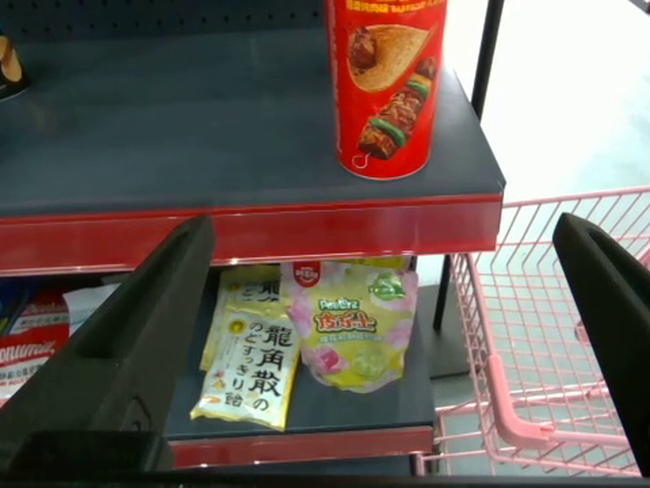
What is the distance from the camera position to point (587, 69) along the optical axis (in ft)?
7.405

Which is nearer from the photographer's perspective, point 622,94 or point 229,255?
point 229,255

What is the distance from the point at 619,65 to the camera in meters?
2.270

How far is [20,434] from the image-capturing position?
0.066 meters

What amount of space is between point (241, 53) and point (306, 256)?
10.31 inches

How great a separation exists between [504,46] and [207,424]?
2.553 m

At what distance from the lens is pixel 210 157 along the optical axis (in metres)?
0.325

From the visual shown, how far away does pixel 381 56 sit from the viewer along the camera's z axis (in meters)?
0.235

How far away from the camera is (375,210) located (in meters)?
0.291

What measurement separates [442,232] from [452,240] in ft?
0.035

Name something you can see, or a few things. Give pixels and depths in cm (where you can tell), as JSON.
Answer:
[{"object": "pink wire cart", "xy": [526, 326]}, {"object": "red can", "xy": [385, 82], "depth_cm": 24.5}]

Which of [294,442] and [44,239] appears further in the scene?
[294,442]

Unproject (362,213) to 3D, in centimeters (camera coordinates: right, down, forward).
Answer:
(2.5, -2.0, 29.2)

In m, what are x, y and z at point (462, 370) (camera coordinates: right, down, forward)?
(0.374, 0.346, 1.167)

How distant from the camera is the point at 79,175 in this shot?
1.040 feet

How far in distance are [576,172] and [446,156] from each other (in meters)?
1.776

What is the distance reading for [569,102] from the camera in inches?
82.05

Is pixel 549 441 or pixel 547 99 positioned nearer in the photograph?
pixel 549 441
